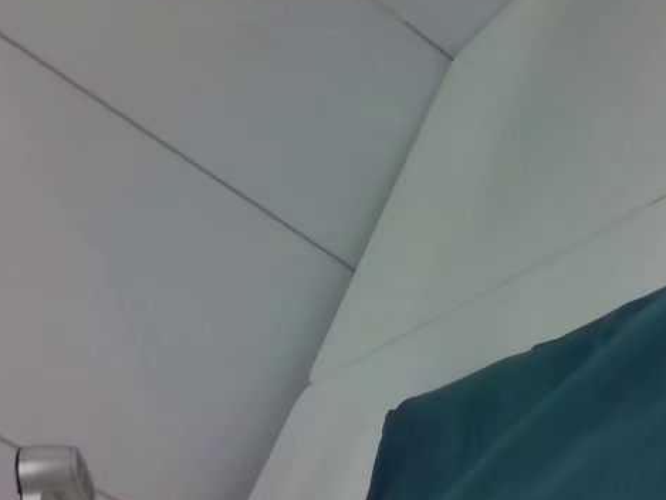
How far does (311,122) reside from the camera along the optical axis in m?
1.200

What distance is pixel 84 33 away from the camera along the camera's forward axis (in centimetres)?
108.9

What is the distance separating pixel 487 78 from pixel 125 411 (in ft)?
2.016

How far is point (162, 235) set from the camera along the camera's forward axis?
3.532 feet

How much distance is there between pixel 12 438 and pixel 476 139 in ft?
2.025

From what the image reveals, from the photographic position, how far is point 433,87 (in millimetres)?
1313

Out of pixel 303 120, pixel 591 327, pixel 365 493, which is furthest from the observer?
pixel 303 120

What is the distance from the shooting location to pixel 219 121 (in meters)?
1.140

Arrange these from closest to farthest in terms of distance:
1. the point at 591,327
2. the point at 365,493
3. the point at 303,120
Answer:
the point at 591,327 → the point at 365,493 → the point at 303,120

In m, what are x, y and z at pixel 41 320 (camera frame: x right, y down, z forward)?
(-0.329, 0.080, 0.996)

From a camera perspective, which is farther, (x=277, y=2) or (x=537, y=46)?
(x=277, y=2)

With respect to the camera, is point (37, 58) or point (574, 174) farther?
point (37, 58)

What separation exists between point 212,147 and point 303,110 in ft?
0.486

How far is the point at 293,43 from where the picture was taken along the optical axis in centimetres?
121.5

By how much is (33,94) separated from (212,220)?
256 mm

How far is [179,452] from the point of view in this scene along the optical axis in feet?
3.368

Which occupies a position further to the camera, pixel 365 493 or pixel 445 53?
pixel 445 53

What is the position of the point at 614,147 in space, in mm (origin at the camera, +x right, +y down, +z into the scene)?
(219, -80, 666)

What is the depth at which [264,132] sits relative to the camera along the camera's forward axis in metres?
1.166

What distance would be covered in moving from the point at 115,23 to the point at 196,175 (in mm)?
214

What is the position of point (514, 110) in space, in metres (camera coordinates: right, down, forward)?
(0.200, -0.154, 0.944)

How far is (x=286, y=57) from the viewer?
1205 millimetres

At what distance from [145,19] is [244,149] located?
206mm
